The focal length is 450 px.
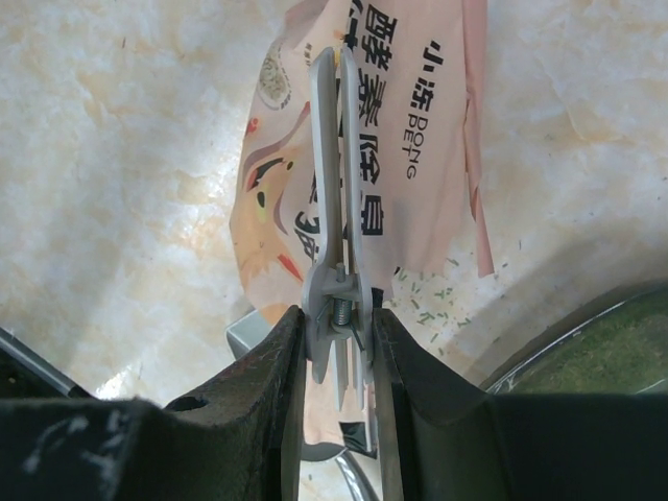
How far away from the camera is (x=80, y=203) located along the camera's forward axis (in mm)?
430

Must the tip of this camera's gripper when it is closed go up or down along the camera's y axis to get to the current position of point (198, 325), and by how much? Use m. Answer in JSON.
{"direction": "down", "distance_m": 0.047}

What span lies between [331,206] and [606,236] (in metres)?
0.282

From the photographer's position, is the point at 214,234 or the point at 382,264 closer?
the point at 382,264

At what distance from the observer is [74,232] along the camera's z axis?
437mm

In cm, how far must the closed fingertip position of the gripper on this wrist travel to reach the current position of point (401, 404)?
7.2

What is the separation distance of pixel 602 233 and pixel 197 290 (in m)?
0.342

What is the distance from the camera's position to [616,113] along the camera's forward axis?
31.5 centimetres

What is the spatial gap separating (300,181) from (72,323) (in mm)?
347

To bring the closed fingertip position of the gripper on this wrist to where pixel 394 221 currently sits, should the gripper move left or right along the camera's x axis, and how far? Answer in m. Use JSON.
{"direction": "right", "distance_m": 0.027}

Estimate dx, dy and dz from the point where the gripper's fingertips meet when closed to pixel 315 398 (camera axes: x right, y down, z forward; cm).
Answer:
(-1.4, 5.8, 9.6)

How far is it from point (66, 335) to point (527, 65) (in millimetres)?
484

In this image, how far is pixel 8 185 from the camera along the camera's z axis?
17.49 inches

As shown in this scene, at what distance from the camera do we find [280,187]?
0.243m

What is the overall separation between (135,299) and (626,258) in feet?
1.393

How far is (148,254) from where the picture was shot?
422 millimetres

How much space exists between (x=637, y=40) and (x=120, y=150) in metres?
0.421

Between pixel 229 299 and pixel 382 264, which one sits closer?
pixel 382 264

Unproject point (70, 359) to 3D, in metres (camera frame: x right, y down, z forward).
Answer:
(-0.265, 0.110, 0.464)

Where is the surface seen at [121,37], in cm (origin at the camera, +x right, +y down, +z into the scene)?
(-18.1, -18.2, 39.2)

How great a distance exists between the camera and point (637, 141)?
12.38 inches

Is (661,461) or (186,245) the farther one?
(186,245)

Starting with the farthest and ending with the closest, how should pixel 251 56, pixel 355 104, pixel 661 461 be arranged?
pixel 251 56 > pixel 355 104 > pixel 661 461

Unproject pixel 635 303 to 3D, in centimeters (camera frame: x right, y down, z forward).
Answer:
(18.7, 3.3, 26.9)

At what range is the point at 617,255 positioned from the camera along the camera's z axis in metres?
0.330

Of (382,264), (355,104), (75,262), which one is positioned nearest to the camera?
(355,104)

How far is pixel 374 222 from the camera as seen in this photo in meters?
0.218
